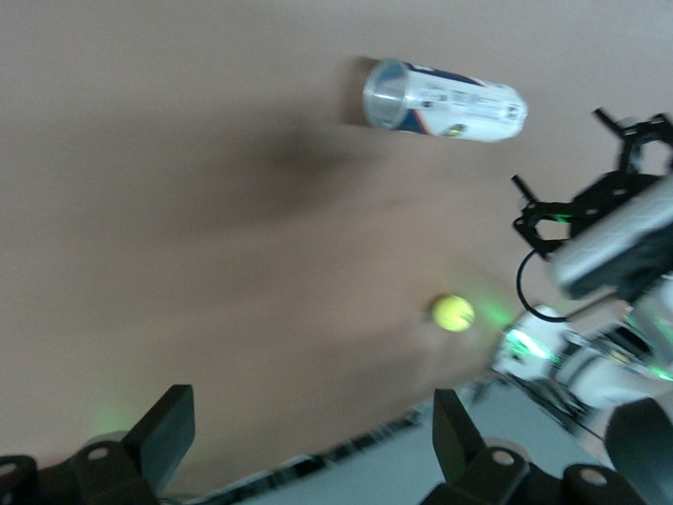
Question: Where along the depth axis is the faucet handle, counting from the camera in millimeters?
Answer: No faucet handle visible.

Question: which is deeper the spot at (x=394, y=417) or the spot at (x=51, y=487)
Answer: spot at (x=394, y=417)

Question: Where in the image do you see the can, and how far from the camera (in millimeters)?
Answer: (x=443, y=101), 454 mm

